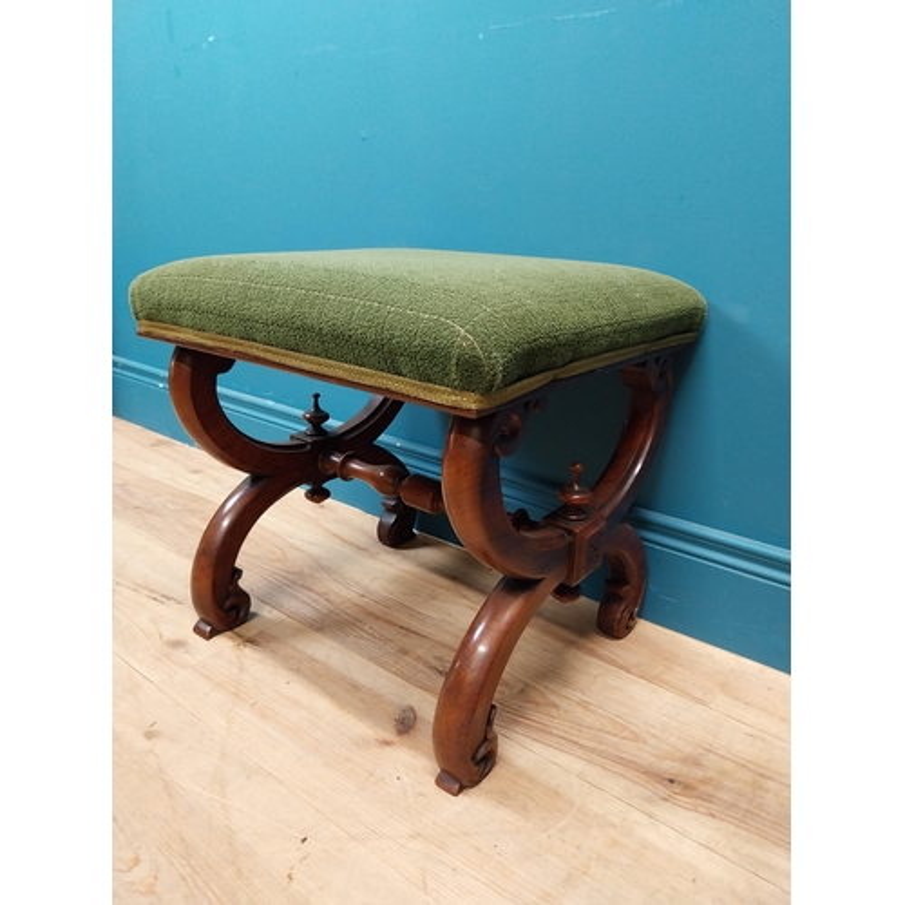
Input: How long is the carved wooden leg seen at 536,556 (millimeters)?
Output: 458 mm
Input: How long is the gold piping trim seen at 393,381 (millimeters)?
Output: 506 mm
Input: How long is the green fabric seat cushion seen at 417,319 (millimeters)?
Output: 519 mm
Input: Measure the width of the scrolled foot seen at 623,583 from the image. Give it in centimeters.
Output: 4.8 cm
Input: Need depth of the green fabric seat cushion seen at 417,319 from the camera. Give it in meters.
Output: 0.914 m
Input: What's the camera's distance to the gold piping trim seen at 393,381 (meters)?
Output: 0.951 m
